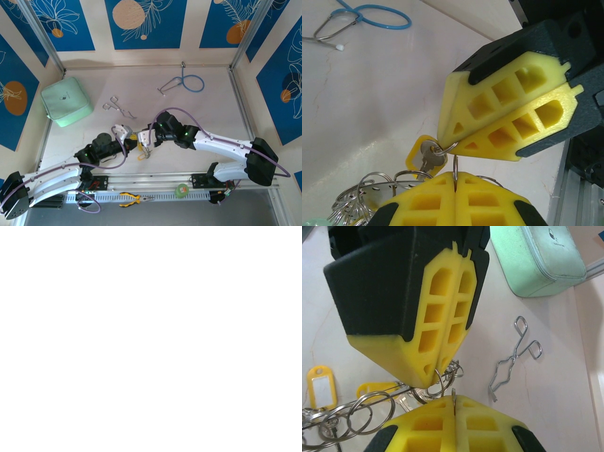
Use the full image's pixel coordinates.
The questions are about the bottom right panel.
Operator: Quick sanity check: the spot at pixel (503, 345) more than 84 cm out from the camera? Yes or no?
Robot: no
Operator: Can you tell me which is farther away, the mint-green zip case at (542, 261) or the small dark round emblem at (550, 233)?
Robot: the small dark round emblem
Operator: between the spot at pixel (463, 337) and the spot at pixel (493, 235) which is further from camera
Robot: the spot at pixel (493, 235)
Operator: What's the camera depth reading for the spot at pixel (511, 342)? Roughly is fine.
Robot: 38 cm
